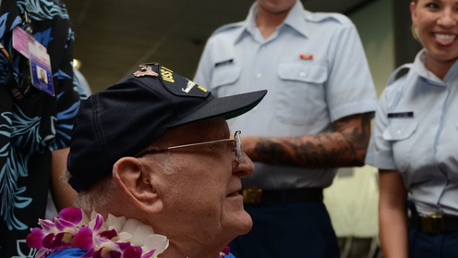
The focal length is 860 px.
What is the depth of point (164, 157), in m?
1.198
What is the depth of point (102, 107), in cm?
119.1
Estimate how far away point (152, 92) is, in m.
1.194
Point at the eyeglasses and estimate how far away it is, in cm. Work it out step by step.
Position in the image: (204, 143)
Opposite edges: (137, 155), (241, 143)
Span in the image = √((241 − 137)² + (155 − 143)²) = 105 px
Physical span ≈ 15.5 cm
Depth = focal length × physical span / span in the image = 860 × 15.5 / 105 = 127.0 cm
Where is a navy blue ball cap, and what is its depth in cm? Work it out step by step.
Position in the image: (140, 118)
Opposite edges: (70, 148), (266, 91)
Span in the image = √((266 − 70)² + (148 − 91)²) = 204 px
Physical span ≈ 28.3 cm
Depth = focal length × physical span / span in the image = 860 × 28.3 / 204 = 119.3 cm
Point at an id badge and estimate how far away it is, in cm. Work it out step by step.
Position in the image: (34, 59)
Opposite edges: (18, 28), (52, 94)
Span in the image = √((52 − 18)² + (94 − 28)²) = 74 px
Physical span ≈ 13.1 cm
Depth = focal length × physical span / span in the image = 860 × 13.1 / 74 = 152.2 cm
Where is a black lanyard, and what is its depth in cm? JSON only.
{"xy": [7, 55], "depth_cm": 145.7}
